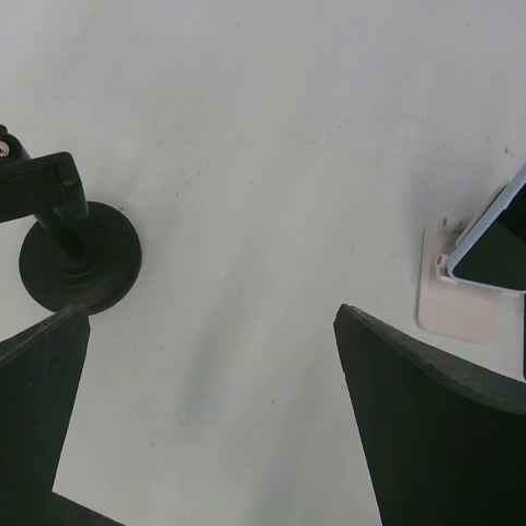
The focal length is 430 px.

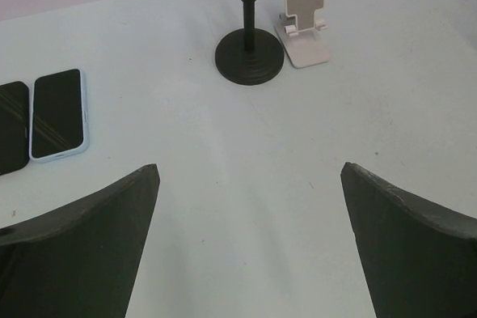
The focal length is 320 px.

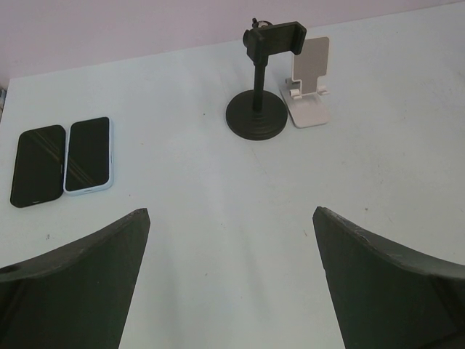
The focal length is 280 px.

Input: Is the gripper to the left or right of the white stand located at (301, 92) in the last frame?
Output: left
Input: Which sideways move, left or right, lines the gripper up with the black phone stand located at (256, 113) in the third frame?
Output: right
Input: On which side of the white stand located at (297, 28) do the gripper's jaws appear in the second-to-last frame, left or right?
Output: left
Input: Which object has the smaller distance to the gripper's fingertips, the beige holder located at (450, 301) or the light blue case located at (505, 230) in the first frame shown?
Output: the light blue case
